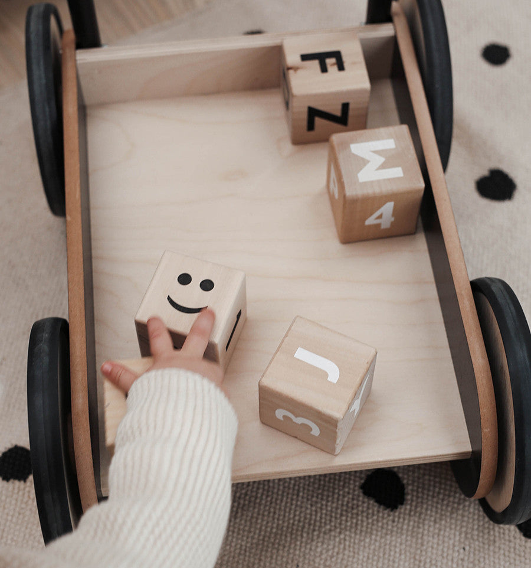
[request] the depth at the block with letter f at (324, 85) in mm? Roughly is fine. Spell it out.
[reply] eight hundred fifty-eight millimetres
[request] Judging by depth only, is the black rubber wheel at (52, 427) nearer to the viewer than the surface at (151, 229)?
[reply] yes
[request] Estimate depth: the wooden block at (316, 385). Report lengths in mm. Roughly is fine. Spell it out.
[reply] seven hundred fourteen millimetres
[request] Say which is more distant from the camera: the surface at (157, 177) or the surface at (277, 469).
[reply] the surface at (157, 177)
